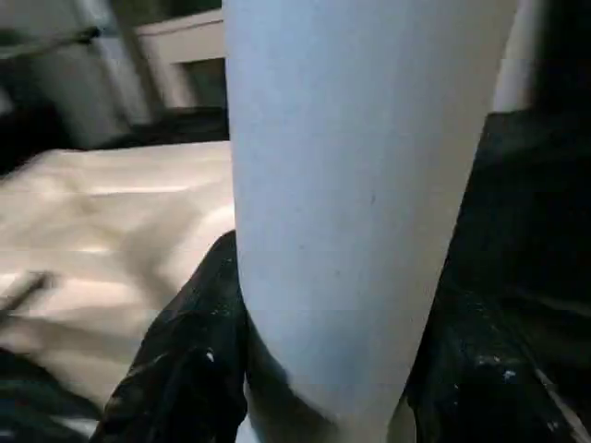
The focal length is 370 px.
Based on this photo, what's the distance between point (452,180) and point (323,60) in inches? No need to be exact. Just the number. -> 1
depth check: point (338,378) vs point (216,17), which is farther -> point (216,17)
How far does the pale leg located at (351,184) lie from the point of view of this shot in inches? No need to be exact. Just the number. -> 2
